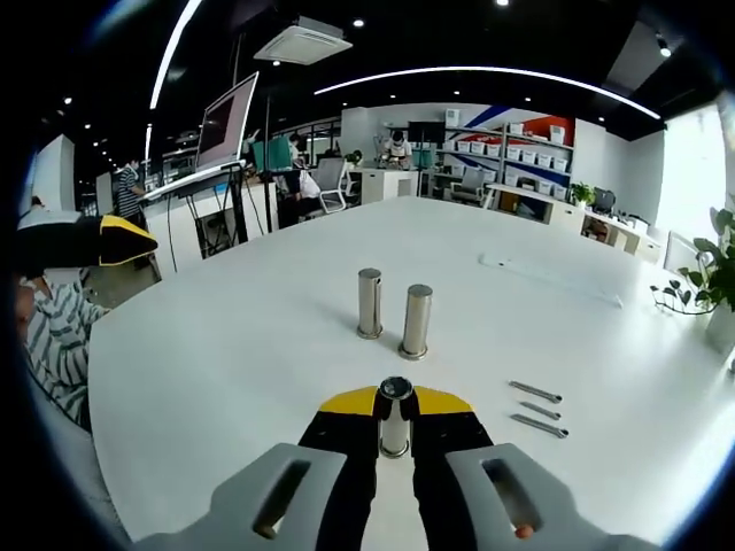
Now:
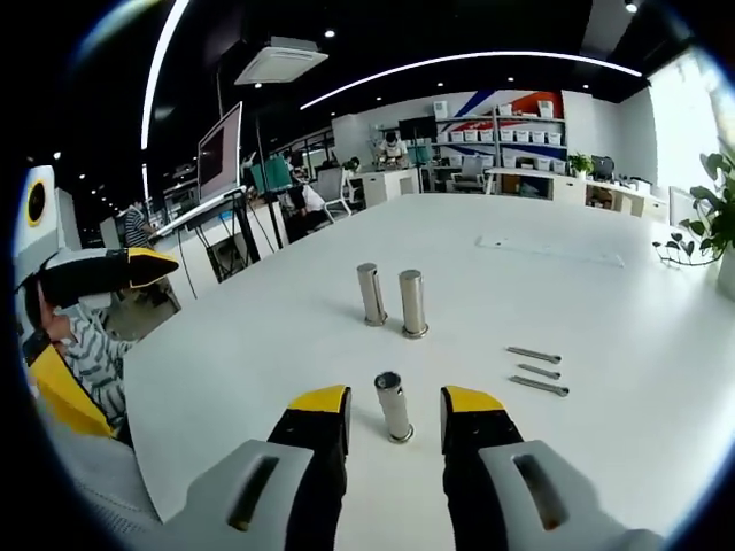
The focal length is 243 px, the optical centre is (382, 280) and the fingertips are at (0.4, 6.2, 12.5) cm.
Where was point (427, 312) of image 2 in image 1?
[427, 331]
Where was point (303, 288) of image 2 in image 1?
[293, 281]
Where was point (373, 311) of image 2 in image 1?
[369, 322]
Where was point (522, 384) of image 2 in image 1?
[523, 422]
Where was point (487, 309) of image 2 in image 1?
[490, 335]
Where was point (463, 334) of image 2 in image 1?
[464, 361]
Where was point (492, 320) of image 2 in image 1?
[494, 349]
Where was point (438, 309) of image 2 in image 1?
[439, 329]
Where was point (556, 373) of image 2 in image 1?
[556, 414]
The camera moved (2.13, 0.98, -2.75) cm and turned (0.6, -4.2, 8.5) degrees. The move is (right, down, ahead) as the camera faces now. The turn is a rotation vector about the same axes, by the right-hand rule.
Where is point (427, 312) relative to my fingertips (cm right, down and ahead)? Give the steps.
In image 1: (427, 331)
Lens distortion: small
Corrected for the turn = (427, 331) rotated by (-0.6, 4.2, -8.5) degrees = (453, 326)
Parallax in x = 453 - 427 = 26 px
Pixels from centre = 453 - 382 = 71 px
Depth = (focal length * move right - pixels from centre * move ahead) / parallax = (243 * 2.13 - 71 * (-2.75)) / 26 = (517.59 - (-195.25)) / 26 = 712.84 / 26 = 27.4 cm
Right of the camera: about 5.2 cm
Down from the camera: about 3.7 cm
From the fingertips = (right, down, depth) - fingertips = (5.2, 3.7, 27.4) - (0.4, 6.2, 12.5) = (4.8, -2.5, 14.9) cm
Between the fingers? no
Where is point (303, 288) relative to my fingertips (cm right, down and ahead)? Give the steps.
In image 1: (293, 281)
Lens distortion: too large to triangulate
Estimated depth: about 35.9 cm
Right of the camera: about -12.1 cm
Down from the camera: about 1.2 cm
From the fingertips = (right, down, depth) - fingertips = (-12.1, 1.2, 35.9) - (0.4, 6.2, 12.5) = (-12.5, -5.0, 23.4) cm
Between the fingers? no
